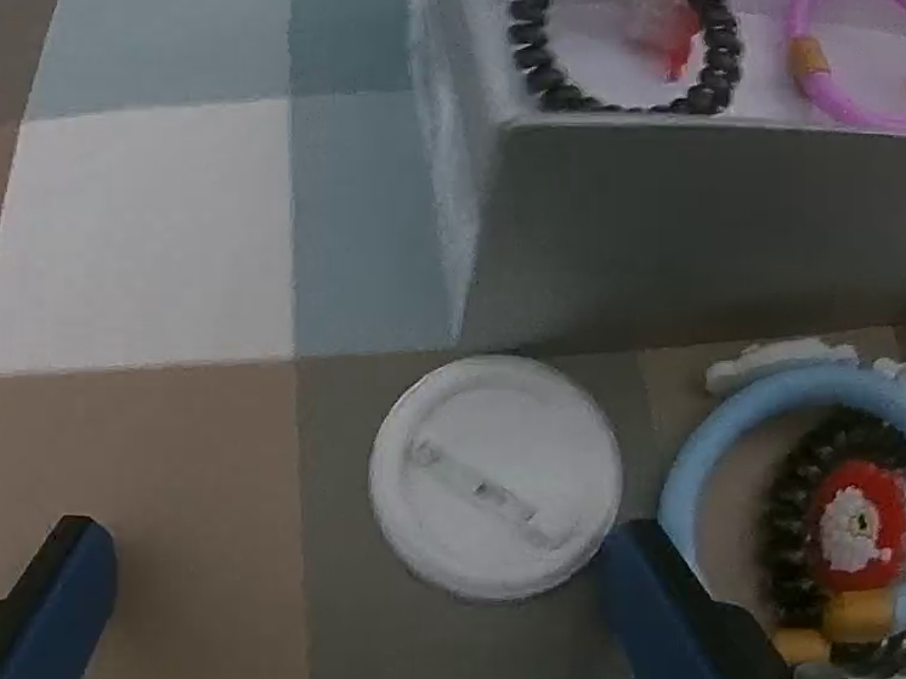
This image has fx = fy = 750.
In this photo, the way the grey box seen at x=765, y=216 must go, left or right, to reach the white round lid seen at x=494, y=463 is left.
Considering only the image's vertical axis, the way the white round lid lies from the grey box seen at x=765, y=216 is down.
